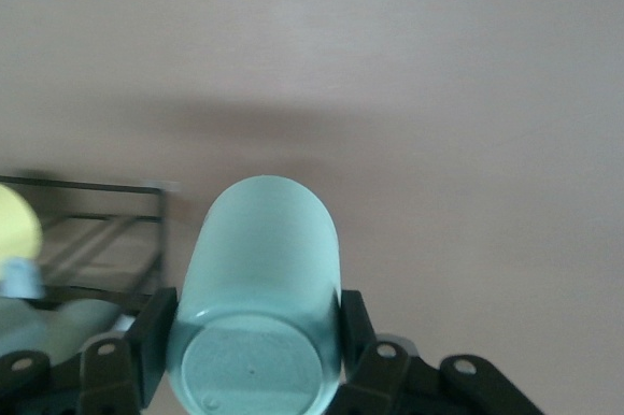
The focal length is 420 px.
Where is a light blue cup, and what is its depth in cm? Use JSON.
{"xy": [254, 351], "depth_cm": 12.8}
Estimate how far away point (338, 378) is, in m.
0.134
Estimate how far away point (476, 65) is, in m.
0.359
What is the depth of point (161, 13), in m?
0.351
